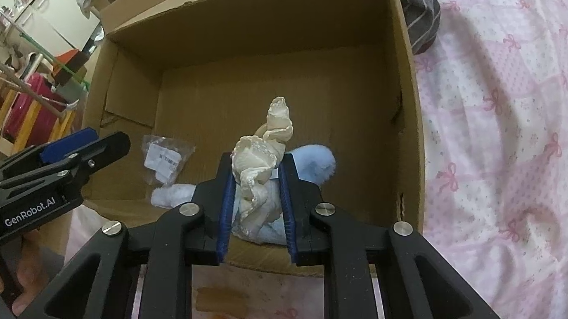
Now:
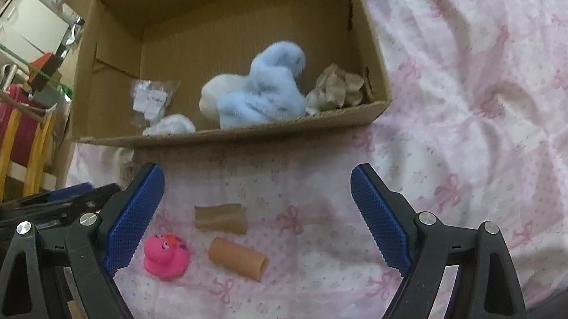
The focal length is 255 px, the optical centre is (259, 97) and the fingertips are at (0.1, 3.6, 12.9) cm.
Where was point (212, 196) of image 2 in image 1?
[214, 277]
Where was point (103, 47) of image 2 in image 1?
[114, 96]
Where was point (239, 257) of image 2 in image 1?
out of view
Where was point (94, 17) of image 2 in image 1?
[105, 62]
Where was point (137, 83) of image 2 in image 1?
[149, 139]
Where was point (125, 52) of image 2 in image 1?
[139, 100]
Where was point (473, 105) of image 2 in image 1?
[501, 222]
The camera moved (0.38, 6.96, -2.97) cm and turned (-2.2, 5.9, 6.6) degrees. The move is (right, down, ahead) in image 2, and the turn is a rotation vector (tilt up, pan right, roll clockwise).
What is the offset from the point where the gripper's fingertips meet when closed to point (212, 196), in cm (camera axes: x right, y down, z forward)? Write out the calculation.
In image 1: (214, 277)
Lens distortion: too large to triangulate
Estimated depth ≈ 21.6 cm
Right of the camera ≈ -4.3 cm
Down from the camera ≈ 9.0 cm
Offset = (right, down, depth) - fingertips = (-4.3, 9.0, 21.6) - (0.1, 3.6, 12.9) = (-4.4, 5.4, 8.7) cm
Would closing now pinch that exact spot? no
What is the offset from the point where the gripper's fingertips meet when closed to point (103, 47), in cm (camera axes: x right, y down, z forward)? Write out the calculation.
In image 1: (114, 96)
Lens distortion: too large to triangulate
Estimated depth ≈ 26.0 cm
Right of the camera ≈ -18.7 cm
Down from the camera ≈ -6.1 cm
Offset = (right, down, depth) - fingertips = (-18.7, -6.1, 26.0) - (0.1, 3.6, 12.9) = (-18.8, -9.7, 13.1) cm
Would closing now pinch that exact spot? no
